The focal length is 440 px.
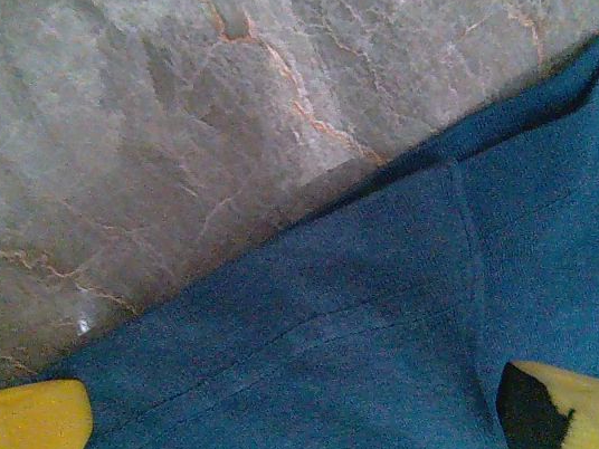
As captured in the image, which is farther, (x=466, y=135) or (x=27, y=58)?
(x=466, y=135)

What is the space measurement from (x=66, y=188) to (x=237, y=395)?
53 millimetres

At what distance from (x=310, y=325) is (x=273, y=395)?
0.017 metres

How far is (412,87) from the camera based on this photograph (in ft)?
0.301

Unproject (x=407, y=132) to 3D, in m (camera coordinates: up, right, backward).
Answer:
(0.020, 0.023, -0.094)

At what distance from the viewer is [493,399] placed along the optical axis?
10.0cm

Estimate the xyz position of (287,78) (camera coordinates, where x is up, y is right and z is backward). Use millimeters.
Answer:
(28, -2, -85)

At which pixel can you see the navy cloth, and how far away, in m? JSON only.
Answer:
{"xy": [378, 345], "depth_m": 0.091}

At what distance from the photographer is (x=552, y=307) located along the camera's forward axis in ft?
0.325

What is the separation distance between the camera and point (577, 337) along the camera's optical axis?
4.01 inches

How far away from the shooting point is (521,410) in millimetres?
86

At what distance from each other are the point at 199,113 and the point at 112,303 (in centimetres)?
4.3

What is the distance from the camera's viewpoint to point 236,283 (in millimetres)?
86

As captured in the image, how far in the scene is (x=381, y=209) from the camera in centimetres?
8.8

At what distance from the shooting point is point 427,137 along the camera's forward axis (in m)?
0.096
